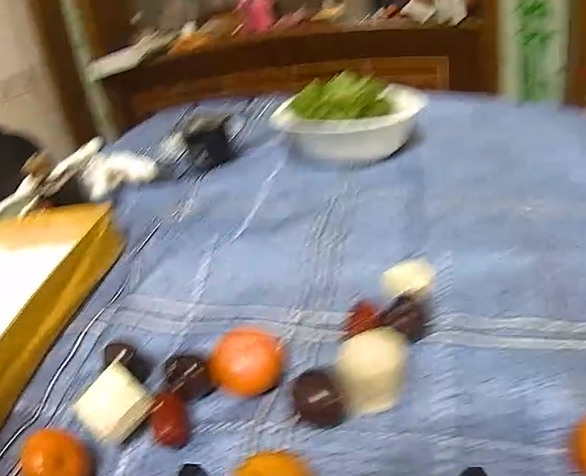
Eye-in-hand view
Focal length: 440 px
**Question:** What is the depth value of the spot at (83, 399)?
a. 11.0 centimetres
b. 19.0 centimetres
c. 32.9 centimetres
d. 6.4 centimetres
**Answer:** b

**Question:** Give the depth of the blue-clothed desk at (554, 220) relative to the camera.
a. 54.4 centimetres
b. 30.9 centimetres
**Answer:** b

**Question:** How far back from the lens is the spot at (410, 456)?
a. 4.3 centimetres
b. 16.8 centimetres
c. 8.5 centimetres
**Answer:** b

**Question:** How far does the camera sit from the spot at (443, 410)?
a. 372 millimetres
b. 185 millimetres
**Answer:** b

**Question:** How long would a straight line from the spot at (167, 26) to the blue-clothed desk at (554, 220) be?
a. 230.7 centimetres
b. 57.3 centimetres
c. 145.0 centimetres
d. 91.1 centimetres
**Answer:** c

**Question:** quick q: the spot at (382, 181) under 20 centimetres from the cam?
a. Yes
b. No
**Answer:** b

